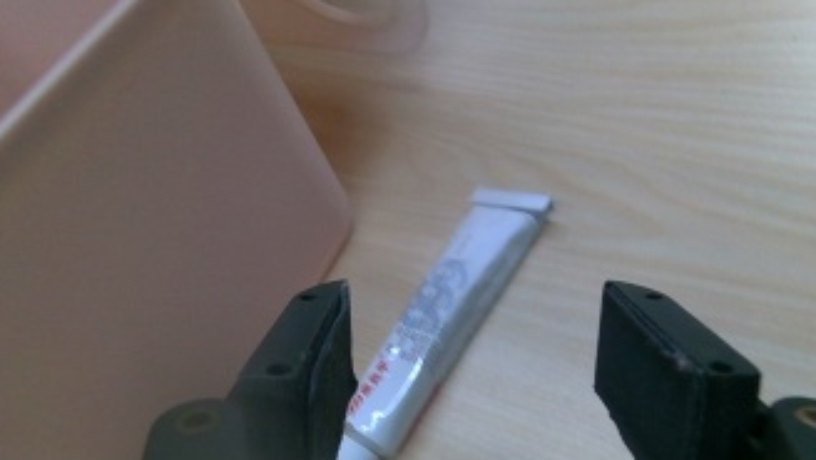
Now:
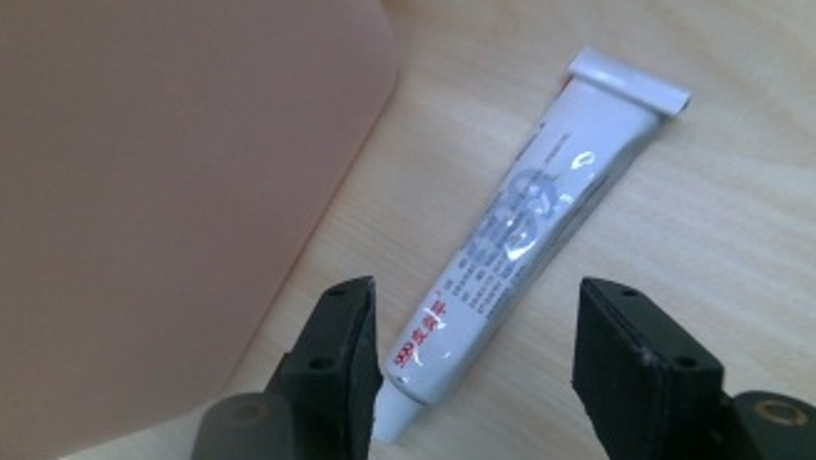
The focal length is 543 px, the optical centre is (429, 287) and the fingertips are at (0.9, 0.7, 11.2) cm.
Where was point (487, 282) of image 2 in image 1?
[420, 340]
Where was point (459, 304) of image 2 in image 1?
[398, 361]
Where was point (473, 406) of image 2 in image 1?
out of view
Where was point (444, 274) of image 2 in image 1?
[385, 341]
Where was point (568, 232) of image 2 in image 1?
[485, 304]
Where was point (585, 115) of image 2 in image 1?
[482, 222]
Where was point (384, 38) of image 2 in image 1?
[336, 193]
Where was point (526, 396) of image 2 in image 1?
[471, 449]
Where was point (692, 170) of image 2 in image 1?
[572, 252]
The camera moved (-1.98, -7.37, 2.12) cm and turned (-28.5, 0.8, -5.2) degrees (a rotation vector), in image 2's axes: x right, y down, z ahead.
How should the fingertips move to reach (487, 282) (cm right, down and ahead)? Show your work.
Same point in image 1: (420, 340)
Lens distortion: small
Without the rotation = (420, 340) rotated by (28.5, -0.8, 5.2) degrees = (419, 56)
Disparity in y = 56 - 282 = -226 px
Pixels from centre = 56 - 287 = -231 px
Depth = (focal length * move down - pixels from centre * move ahead) / disparity = (543 * (-7.37) - (-231) * 2.12) / (-226) = (-4001.91 - (-489.72)) / (-226) = -3512.19 / (-226) = 15.5 cm
Right of the camera = (x - centre x) * depth / focal length = (487 - 429) * 15.5 / 543 = 1.7 cm
Down from the camera = (y - centre y) * depth / focal length = (282 - 287) * 15.5 / 543 = -0.1 cm
From the fingertips = (right, down, depth) - fingertips = (1.7, -0.1, 15.5) - (0.9, 0.7, 11.2) = (0.8, -0.8, 4.3) cm
Is that point where the fingertips would close? no
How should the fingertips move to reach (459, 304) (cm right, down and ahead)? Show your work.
Same point in image 1: (398, 361)
Lens distortion: small
Without the rotation = (398, 361) rotated by (28.5, -0.8, 5.2) degrees = (394, 78)
Disparity in y = 78 - 304 = -226 px
Pixels from centre = 78 - 287 = -209 px
Depth = (focal length * move down - pixels from centre * move ahead) / disparity = (543 * (-7.37) - (-209) * 2.12) / (-226) = (-4001.91 - (-443.08)) / (-226) = -3558.83 / (-226) = 15.7 cm
Right of the camera = (x - centre x) * depth / focal length = (459 - 429) * 15.7 / 543 = 0.9 cm
Down from the camera = (y - centre y) * depth / focal length = (304 - 287) * 15.7 / 543 = 0.5 cm
From the fingertips = (right, down, depth) - fingertips = (0.9, 0.5, 15.7) - (0.9, 0.7, 11.2) = (0.0, -0.2, 4.5) cm
Is that point where the fingertips would close? no
